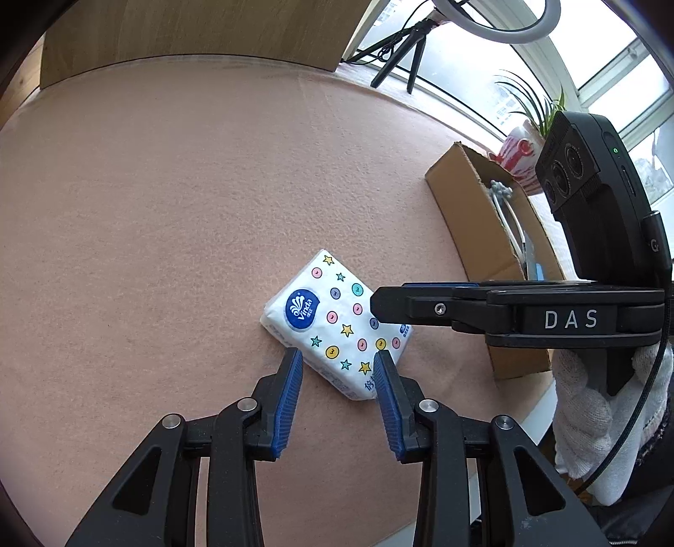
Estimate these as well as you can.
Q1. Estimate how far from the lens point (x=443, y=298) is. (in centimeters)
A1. Point (x=443, y=298) lies at roughly 10.5 cm from the camera.

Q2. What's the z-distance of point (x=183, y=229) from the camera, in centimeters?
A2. Point (x=183, y=229) lies at roughly 14.1 cm from the camera.

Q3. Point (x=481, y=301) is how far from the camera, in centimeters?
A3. Point (x=481, y=301) sits 8.8 cm from the camera.

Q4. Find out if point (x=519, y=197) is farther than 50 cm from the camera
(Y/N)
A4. N

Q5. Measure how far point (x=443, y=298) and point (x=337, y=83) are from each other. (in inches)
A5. A straight line from point (x=443, y=298) to point (x=337, y=83) would be 15.1 in long.

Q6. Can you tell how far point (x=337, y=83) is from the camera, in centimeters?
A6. Point (x=337, y=83) is at a depth of 30.9 cm.

